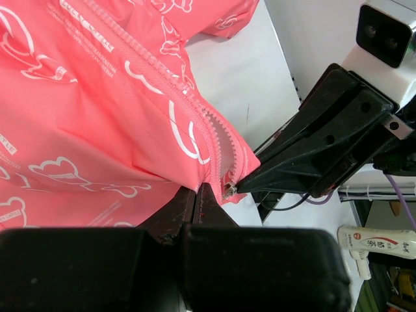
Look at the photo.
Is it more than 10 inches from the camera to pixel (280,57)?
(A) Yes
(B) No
A
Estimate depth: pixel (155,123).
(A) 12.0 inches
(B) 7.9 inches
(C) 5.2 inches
C
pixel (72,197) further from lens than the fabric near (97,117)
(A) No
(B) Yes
B
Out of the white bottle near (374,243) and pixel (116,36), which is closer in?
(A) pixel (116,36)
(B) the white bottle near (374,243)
A
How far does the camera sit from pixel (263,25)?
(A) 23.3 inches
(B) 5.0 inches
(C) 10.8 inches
A
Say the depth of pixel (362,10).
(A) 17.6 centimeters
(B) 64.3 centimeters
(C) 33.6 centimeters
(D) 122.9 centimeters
A
